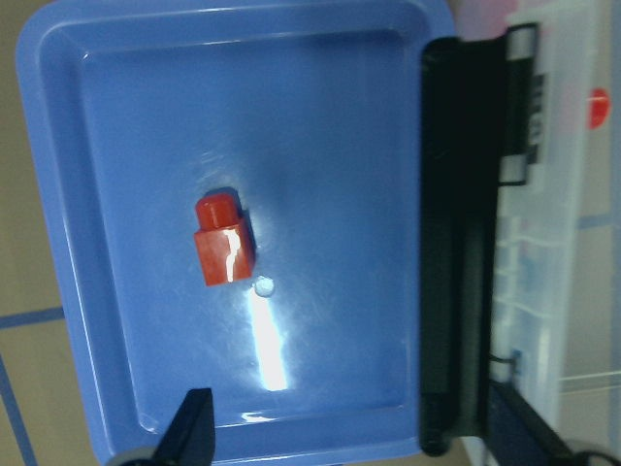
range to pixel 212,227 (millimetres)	300
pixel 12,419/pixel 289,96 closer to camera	pixel 289,96
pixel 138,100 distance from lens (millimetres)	309
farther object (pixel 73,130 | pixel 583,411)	pixel 583,411
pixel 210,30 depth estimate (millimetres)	289
